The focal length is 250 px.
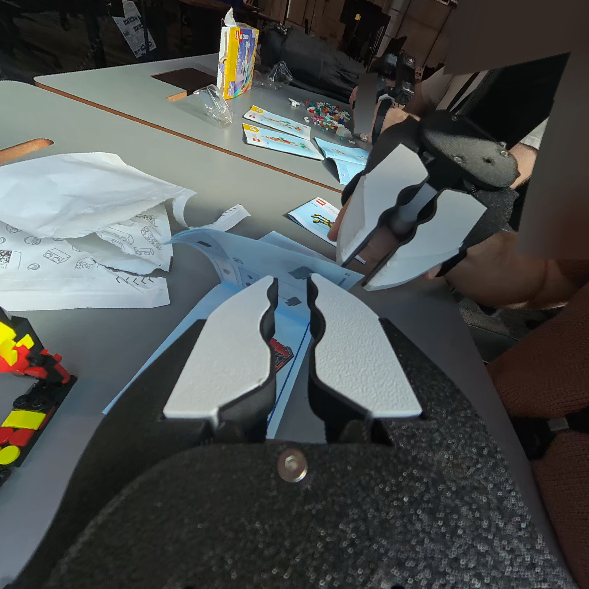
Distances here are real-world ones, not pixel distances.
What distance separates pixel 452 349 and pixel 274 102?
88.5 cm

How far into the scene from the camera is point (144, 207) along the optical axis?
0.744 feet

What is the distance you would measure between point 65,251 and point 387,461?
0.281 meters

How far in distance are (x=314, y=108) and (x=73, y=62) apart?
2.866m

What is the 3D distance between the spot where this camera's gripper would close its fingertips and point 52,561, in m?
0.122

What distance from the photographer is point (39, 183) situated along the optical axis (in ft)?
0.635

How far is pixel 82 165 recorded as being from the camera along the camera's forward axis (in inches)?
8.74

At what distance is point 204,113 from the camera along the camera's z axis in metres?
0.552

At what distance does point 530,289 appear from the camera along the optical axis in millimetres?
320

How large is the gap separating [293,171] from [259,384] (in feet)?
1.614

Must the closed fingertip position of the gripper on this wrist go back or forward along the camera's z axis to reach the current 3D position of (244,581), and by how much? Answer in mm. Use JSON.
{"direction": "back", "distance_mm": 107}

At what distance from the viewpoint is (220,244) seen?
15.7 centimetres

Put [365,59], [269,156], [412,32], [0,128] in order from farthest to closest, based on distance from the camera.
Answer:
[412,32] > [365,59] > [269,156] > [0,128]

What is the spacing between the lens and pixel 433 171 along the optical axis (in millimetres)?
164

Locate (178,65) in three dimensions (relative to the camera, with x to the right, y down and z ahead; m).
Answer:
(-0.356, -0.701, 0.756)

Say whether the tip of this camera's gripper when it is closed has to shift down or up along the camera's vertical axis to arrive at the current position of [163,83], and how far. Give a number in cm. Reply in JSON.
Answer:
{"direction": "up", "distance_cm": 51.0}

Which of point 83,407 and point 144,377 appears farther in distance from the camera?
point 83,407

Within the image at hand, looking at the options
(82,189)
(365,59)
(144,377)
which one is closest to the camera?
(144,377)

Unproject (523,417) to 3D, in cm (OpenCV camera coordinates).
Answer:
(21.4, 11.5, 23.0)

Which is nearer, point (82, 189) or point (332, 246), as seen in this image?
point (82, 189)

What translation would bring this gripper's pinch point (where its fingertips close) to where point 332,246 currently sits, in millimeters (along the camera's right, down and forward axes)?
(55, -59, 210)

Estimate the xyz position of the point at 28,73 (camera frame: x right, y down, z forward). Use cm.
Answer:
(-207.9, -173.1, 193.3)

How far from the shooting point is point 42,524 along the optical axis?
0.120 meters

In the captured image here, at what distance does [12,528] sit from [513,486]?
20.2 cm

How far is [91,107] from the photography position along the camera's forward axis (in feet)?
1.388

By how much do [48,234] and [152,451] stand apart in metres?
0.197
